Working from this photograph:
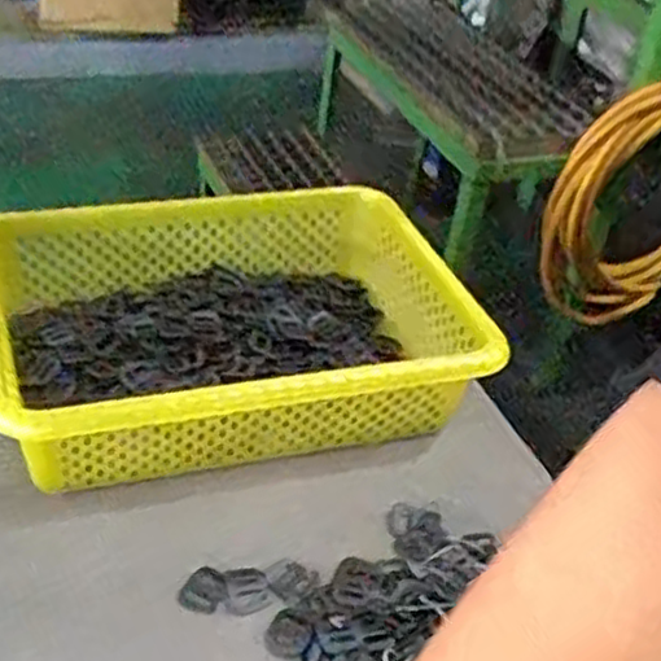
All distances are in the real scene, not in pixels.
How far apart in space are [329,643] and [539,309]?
1.068 meters

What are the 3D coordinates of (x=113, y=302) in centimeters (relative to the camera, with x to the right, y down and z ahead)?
(-17.9, -2.3, 74.6)

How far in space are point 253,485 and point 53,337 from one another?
0.686 ft

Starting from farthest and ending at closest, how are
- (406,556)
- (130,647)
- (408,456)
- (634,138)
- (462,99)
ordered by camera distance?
(462,99), (634,138), (408,456), (406,556), (130,647)

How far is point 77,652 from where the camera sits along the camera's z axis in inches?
19.36

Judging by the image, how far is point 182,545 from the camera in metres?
0.563

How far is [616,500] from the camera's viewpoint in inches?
13.44

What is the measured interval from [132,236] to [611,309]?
1.006 metres

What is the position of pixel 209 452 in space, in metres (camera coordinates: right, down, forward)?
(-0.082, 0.083, 0.606)

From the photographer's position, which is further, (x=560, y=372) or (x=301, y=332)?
(x=560, y=372)

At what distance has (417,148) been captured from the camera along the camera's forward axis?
213.9 cm

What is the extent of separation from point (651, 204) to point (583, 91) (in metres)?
0.816

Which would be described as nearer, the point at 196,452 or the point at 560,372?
the point at 196,452

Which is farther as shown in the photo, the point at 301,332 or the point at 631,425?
the point at 301,332

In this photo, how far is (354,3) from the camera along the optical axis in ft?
7.818

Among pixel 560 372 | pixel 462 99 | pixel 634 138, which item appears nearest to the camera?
pixel 634 138

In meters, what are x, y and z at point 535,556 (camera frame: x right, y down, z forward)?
(0.078, 0.086, 0.345)

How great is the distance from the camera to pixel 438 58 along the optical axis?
2.115m

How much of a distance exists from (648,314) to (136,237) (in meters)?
1.032

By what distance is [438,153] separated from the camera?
221.0 cm

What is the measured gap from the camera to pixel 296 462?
2.083 ft

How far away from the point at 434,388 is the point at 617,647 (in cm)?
30.4

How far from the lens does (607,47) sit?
2.144 m
